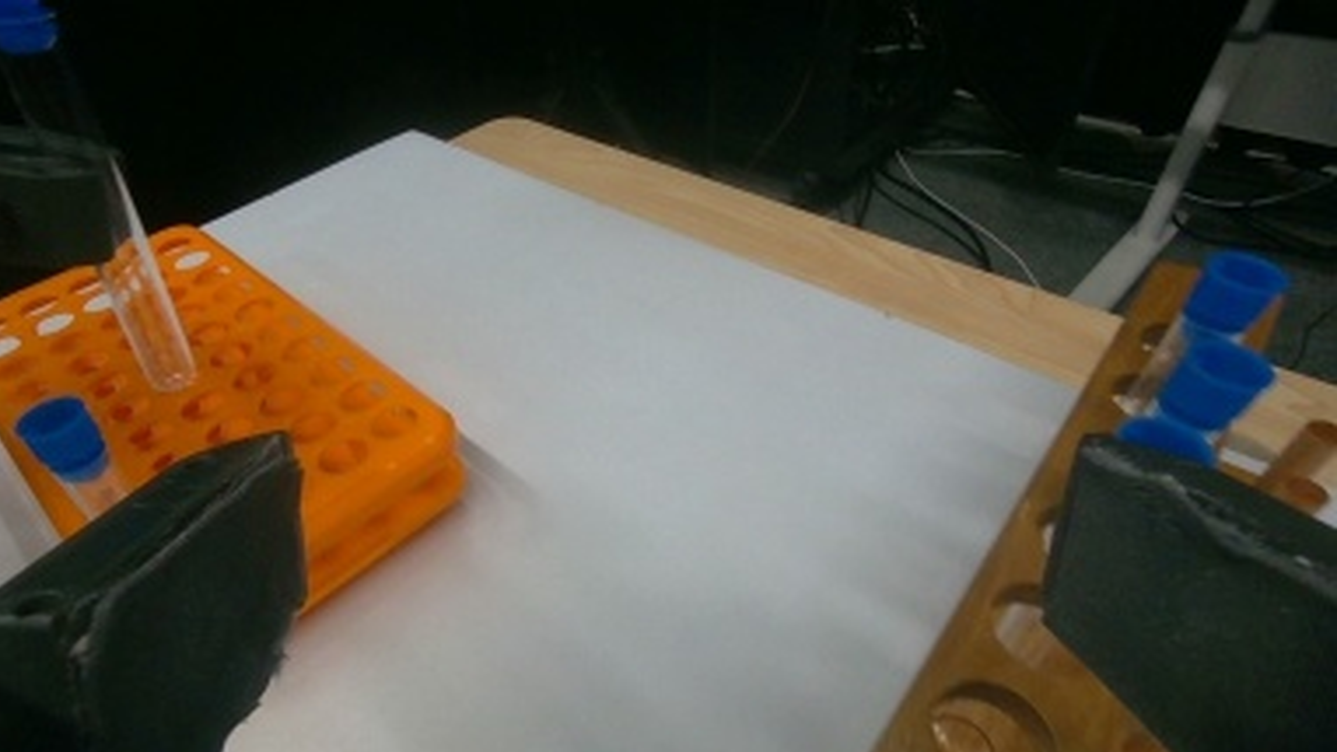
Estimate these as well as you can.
teleop here, will the blue cap seen at x=57, y=424 fit between the pads at 5.2 cm open? Answer yes or no.
yes
The blue cap seen at x=57, y=424 is how far from the orange plastic rack seen at x=292, y=379 (cm)?
~11.5 cm
Tell me the distance from the camera to the orange plastic rack. (Unit: cm)
~30.3 cm
